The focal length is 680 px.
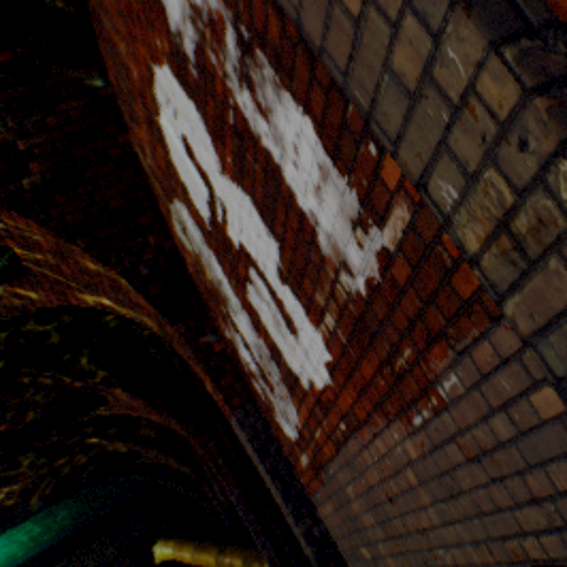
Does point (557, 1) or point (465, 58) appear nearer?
point (557, 1)

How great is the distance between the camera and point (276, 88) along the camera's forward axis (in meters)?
2.34

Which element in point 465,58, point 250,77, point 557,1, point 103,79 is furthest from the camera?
point 103,79

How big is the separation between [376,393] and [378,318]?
0.52 m

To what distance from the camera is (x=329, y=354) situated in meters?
3.22

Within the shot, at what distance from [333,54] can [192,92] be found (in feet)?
6.78

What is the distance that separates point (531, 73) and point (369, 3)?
37 centimetres

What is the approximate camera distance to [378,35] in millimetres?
1202

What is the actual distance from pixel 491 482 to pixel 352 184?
106 centimetres

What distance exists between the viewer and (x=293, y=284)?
10.7 feet

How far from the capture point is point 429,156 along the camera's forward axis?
4.05 ft

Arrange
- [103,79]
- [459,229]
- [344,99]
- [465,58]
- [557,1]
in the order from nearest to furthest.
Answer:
1. [557,1]
2. [465,58]
3. [459,229]
4. [344,99]
5. [103,79]

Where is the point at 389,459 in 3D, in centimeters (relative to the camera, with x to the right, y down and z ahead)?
(49, 79, 309)

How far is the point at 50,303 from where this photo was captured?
7.30 m

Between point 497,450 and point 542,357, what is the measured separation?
91cm

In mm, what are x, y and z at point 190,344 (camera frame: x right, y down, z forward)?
(-689, 483, 5858)

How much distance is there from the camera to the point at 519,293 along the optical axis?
1163mm

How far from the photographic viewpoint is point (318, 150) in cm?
224

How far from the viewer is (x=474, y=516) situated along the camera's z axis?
242 cm

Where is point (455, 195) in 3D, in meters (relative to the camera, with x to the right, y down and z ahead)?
(0.32, -0.16, 1.21)

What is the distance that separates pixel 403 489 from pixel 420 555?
475 millimetres

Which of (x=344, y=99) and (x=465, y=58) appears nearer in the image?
(x=465, y=58)

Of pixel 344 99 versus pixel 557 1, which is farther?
pixel 344 99
